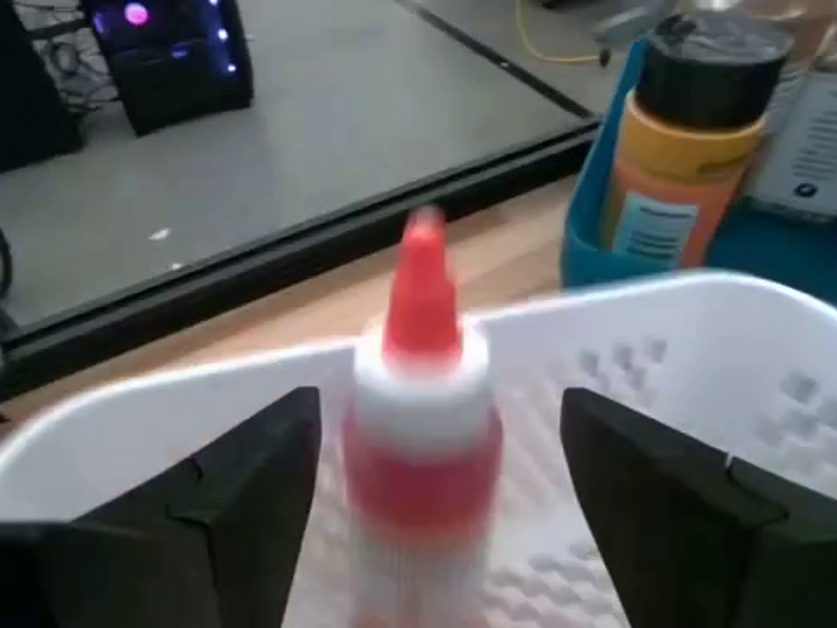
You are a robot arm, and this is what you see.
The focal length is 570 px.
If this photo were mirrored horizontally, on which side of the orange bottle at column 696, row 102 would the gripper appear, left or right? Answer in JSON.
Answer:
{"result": "right"}
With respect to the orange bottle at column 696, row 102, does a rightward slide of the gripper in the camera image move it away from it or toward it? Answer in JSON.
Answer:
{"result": "toward it"}
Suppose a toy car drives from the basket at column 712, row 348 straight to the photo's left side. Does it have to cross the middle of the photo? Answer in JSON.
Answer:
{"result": "yes"}
